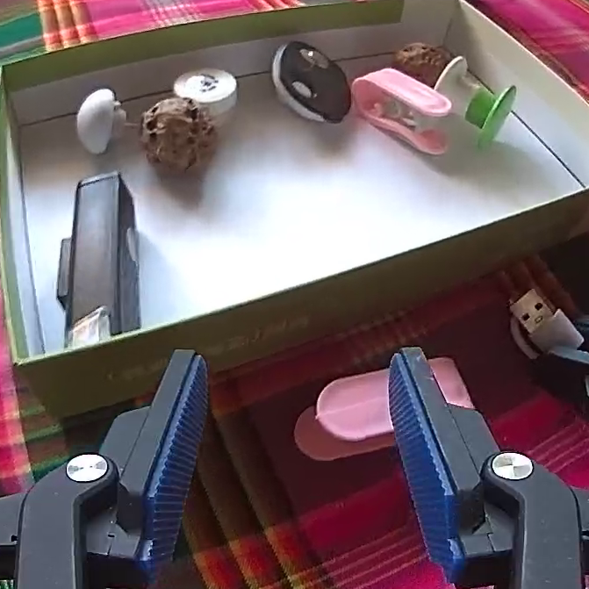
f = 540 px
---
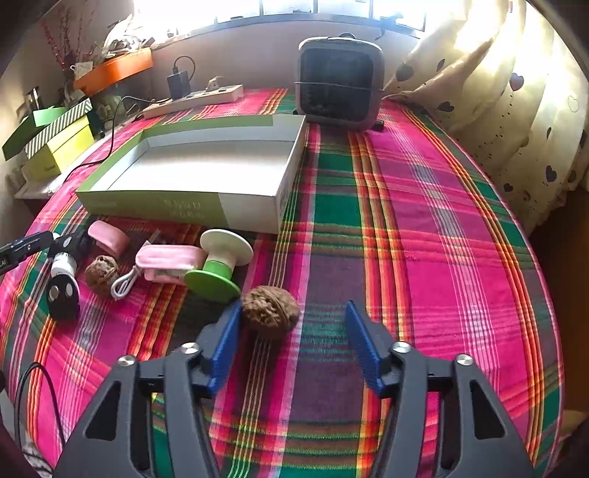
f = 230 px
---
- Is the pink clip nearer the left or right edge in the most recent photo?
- Left
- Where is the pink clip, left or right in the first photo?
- Right
